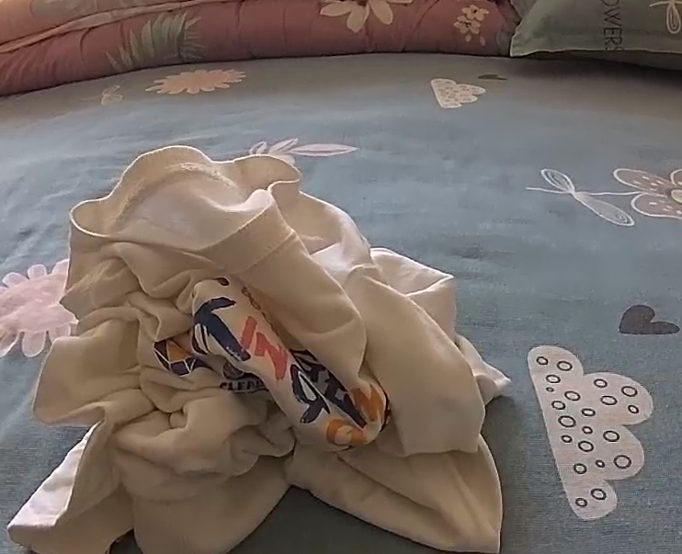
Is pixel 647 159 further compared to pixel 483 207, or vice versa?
pixel 647 159

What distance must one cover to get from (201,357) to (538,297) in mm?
257

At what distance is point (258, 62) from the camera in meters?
1.092

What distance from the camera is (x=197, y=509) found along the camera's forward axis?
0.938 feet

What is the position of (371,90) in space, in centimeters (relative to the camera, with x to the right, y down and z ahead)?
(3.9, -25.4, 90.4)

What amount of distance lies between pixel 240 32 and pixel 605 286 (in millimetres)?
846

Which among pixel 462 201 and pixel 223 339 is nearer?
pixel 223 339

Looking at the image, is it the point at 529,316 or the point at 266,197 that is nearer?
the point at 266,197

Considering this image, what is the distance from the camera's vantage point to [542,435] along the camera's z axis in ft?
1.154

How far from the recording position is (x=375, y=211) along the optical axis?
22.93 inches

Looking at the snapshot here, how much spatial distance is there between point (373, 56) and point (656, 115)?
18.29 inches

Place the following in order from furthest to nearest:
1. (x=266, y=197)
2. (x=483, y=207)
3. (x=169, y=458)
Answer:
(x=483, y=207) > (x=266, y=197) > (x=169, y=458)

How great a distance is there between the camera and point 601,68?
39.72 inches

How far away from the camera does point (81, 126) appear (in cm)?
88.7

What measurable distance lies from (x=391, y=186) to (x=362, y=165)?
58 mm

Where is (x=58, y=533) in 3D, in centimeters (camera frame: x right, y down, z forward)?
(-13.8, 11.7, 29.3)

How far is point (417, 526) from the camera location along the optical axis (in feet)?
0.979

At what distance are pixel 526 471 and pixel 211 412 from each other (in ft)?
0.537

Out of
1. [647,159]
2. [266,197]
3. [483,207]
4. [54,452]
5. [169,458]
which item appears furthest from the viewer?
[647,159]

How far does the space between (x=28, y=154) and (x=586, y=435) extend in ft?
2.475

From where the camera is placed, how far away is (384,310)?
11.96 inches

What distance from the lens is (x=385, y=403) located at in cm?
29.4

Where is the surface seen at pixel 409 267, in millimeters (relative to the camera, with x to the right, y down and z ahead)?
(37, -5, 371)
